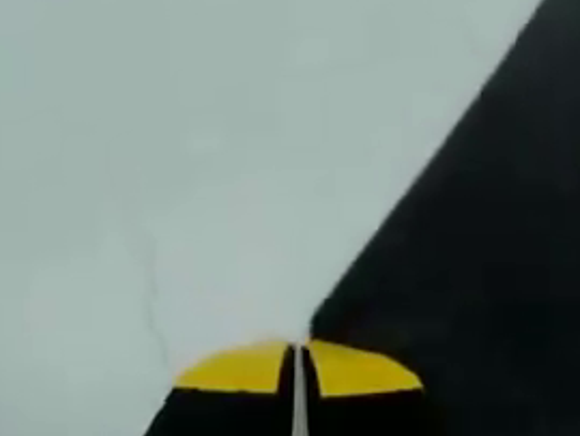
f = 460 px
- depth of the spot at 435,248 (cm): 14
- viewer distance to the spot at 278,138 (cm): 18
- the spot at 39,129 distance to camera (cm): 21
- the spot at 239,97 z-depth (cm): 19
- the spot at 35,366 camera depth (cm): 16
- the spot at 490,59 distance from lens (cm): 17
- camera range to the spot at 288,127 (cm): 18
